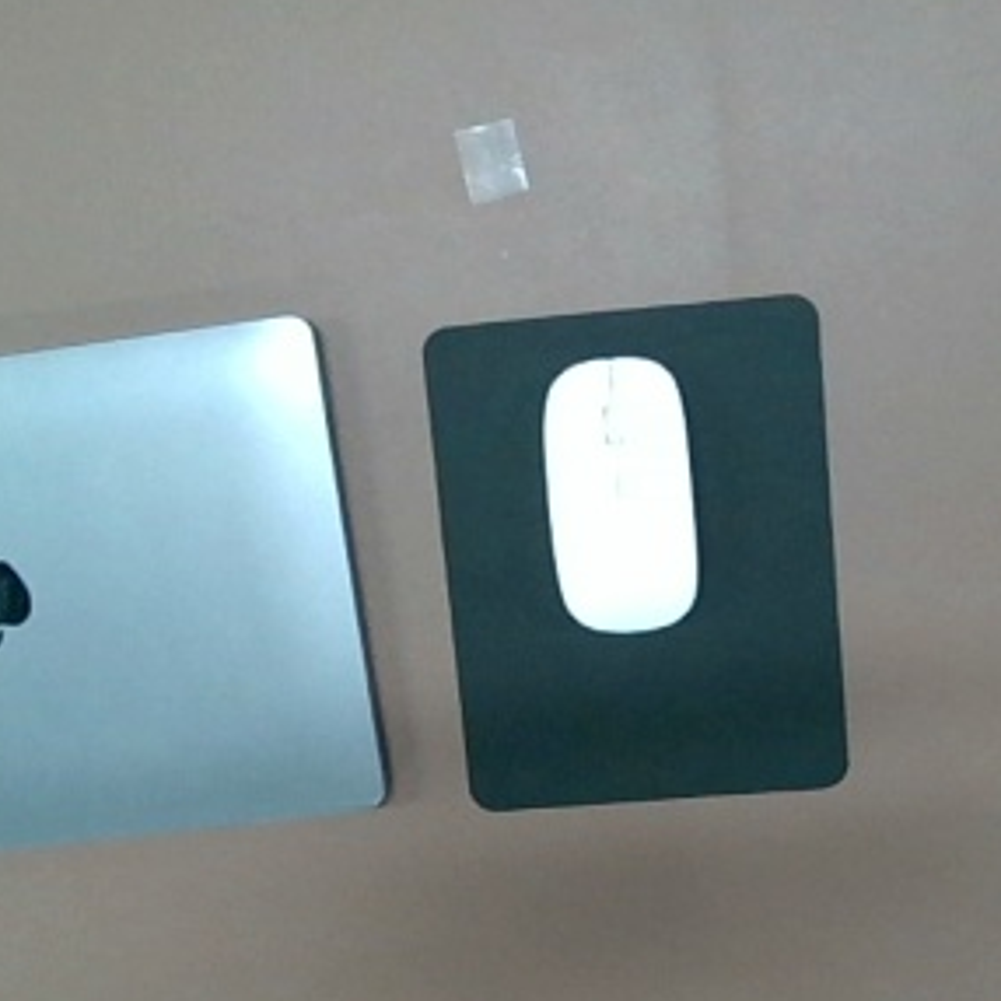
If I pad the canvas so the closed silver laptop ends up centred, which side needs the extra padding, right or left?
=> left
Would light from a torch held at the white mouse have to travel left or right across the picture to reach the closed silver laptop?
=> left
